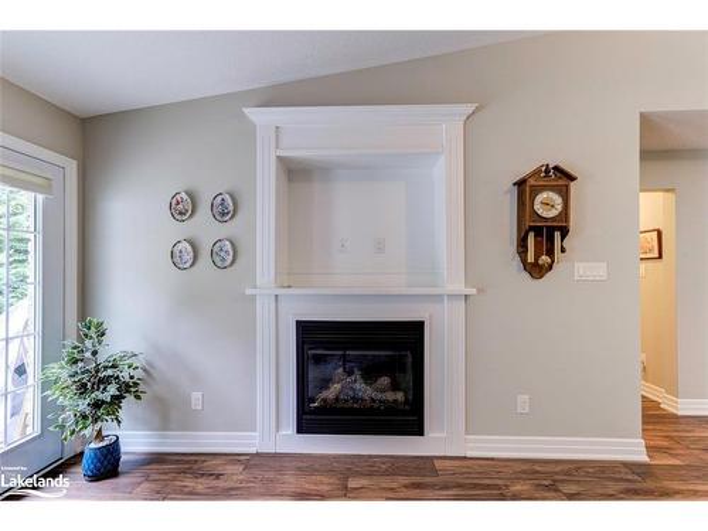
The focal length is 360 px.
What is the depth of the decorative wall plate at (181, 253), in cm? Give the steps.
Endpoints: (183, 239), (183, 270)
Real size ≈ 22.1 cm
Size in pixels = 270 − 239 = 31 px
Distance from the camera = focal length × real size / size in pixels = 360 × 22.1 / 31 = 256.6 cm
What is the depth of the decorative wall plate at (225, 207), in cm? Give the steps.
Endpoints: (223, 191), (223, 223)
Real size ≈ 22.0 cm
Size in pixels = 223 − 191 = 32 px
Distance from the camera = focal length × real size / size in pixels = 360 × 22.0 / 32 = 247.5 cm
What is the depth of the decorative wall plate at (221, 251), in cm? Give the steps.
Endpoints: (223, 238), (223, 269)
Real size ≈ 21.8 cm
Size in pixels = 269 − 238 = 31 px
Distance from the camera = focal length × real size / size in pixels = 360 × 21.8 / 31 = 253.2 cm
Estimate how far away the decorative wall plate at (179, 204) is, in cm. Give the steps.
Endpoints: (181, 190), (181, 222)
Real size ≈ 22.1 cm
Size in pixels = 222 − 190 = 32 px
Distance from the camera = focal length × real size / size in pixels = 360 × 22.1 / 32 = 248.6 cm
